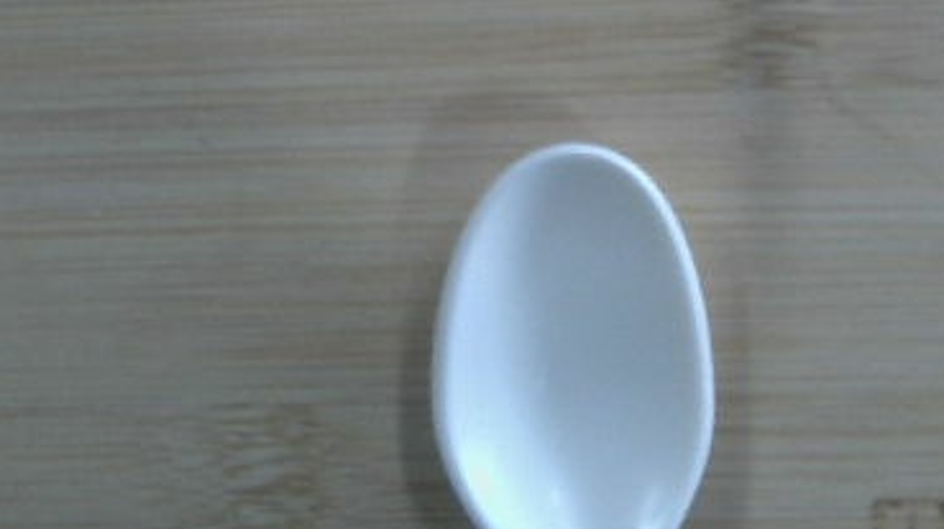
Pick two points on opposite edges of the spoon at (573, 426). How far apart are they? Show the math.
Actual size ≈ 3.3 cm
Endpoints: (436, 426), (712, 426)
Size in the image = 712 - 436 = 276 px
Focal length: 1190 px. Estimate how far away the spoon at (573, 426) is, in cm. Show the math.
Depth = focal length × actual size / size in the image = 1190 × 3.3 / 276 = 14.2 cm
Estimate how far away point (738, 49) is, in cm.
14.7
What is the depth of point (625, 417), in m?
0.14
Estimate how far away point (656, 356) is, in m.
0.14
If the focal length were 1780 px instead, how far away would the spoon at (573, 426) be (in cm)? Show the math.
Depth = focal length × actual size / size in the image = 1780 × 3.3 / 276 = 21.3 cm
